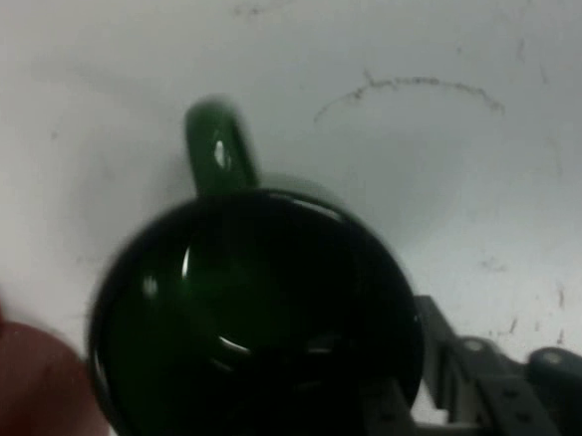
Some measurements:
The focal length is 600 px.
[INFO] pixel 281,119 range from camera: 23 cm
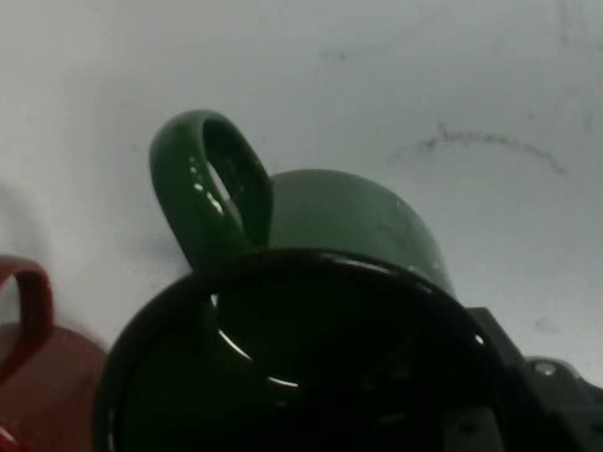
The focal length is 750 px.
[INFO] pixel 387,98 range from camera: 28 cm
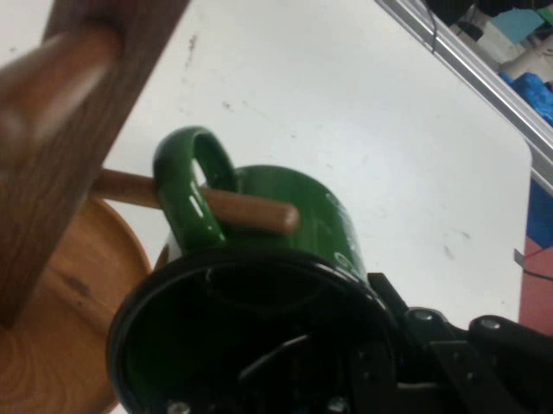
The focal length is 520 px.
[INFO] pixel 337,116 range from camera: 48 cm
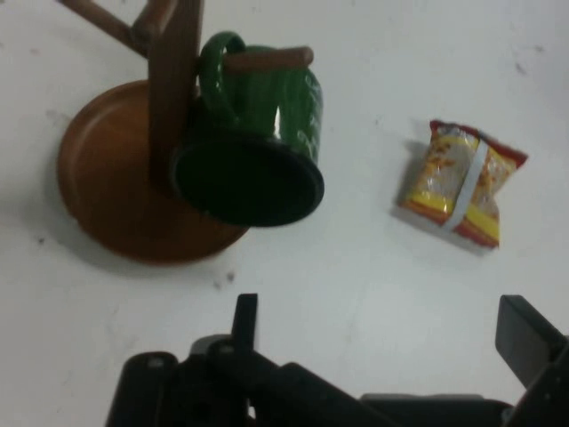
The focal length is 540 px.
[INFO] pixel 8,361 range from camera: 34 cm
